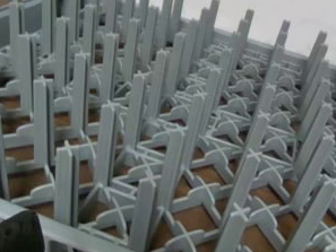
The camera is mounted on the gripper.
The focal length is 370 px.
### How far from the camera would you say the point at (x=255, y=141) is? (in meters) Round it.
0.37 m

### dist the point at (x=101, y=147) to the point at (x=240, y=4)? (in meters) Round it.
0.38 m

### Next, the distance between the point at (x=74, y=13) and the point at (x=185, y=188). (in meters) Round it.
0.34 m

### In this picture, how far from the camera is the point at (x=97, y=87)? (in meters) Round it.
0.42 m

